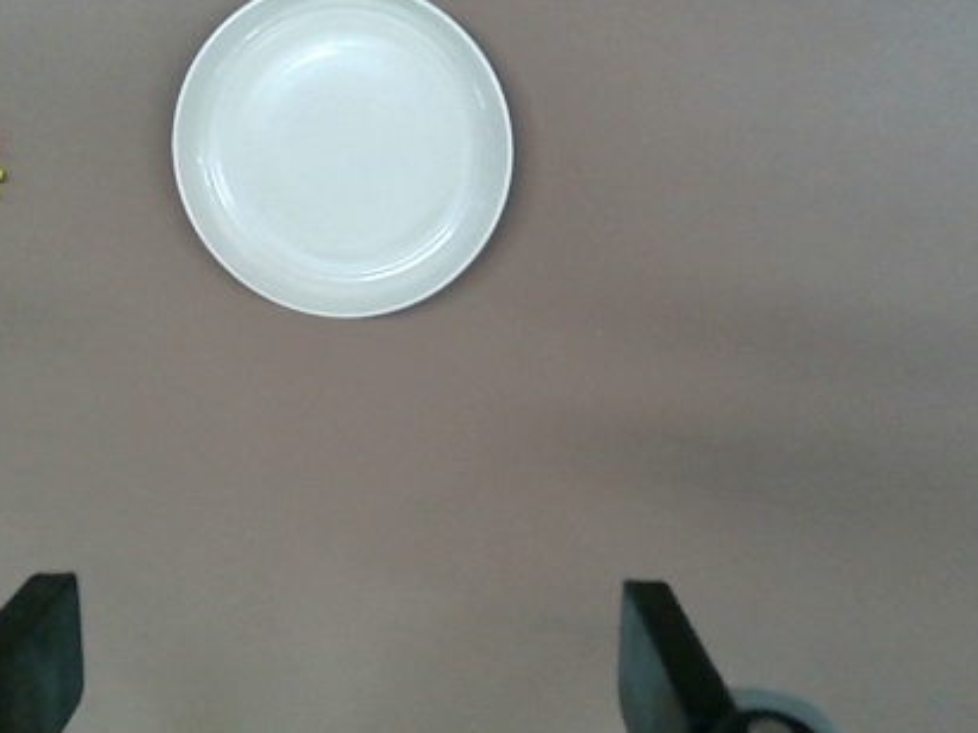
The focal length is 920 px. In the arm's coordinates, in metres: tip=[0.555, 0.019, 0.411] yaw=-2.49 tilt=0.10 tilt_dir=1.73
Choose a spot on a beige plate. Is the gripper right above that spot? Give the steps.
Beige plate: at (343, 146)
Where the gripper would land: (428, 225)
Error right in the image: about -0.051 m
Error up in the image: about 0.049 m
Image right, in the arm's axes = (cos(yaw), sin(yaw)) = (cos(-2.49), sin(-2.49)) = (-0.795, -0.606)
Image up, in the arm's axes = (-sin(yaw), cos(yaw)) = (0.606, -0.795)
Move = error right * image right + error up * image up = -0.051 * (-0.795, -0.606) + 0.049 * (0.606, -0.795) = (0.070, -0.008) m
Goal = tip + move = (0.555, 0.019) + (0.070, -0.008) = (0.625, 0.011) m
Length of the move = sqrt(0.070^2 + (-0.008)^2) = 0.070 m
Lined up (within 0.02 m)? 0.070 >= 0.02, so no
